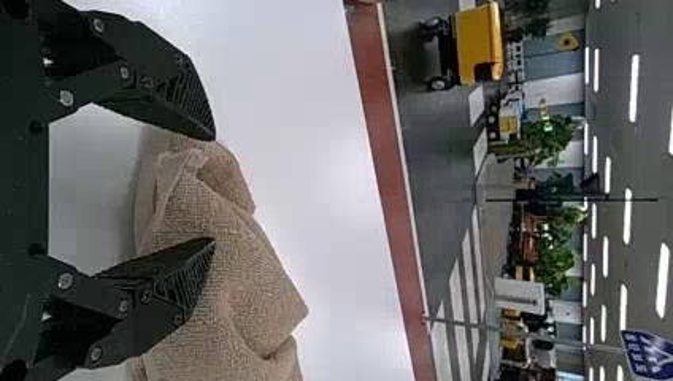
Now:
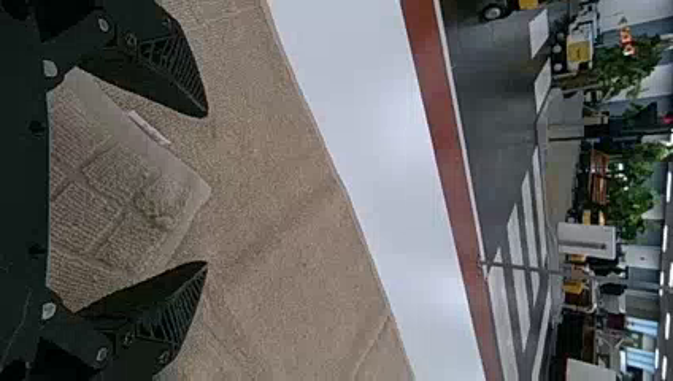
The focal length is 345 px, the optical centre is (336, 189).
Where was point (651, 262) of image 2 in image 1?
[575, 317]
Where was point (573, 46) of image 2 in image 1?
[504, 119]
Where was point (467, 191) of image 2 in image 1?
[413, 246]
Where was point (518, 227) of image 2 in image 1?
[459, 283]
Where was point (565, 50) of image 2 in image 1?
[498, 121]
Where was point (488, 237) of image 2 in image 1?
[431, 292]
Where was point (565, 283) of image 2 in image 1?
[502, 338]
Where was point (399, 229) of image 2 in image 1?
[349, 298]
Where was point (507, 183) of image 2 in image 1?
[449, 239]
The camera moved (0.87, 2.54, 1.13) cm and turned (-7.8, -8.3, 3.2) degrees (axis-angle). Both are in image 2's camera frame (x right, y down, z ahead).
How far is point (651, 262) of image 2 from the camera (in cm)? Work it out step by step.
Match in image 1: (575, 317)
Lens distortion: small
Without the rotation = (575, 317) rotated by (7.8, 8.3, -3.2) degrees = (652, 262)
Disparity in x = 652 - 651 = 1 px, too small to triangulate
Depth ≈ 1060.8 cm
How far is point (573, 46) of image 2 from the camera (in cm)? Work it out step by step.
Match in image 1: (504, 119)
Lens distortion: small
Without the rotation = (504, 119) rotated by (7.8, 8.3, -3.2) degrees = (574, 47)
Disparity in x = 574 - 573 = 1 px, too small to triangulate
Depth ≈ 680.9 cm
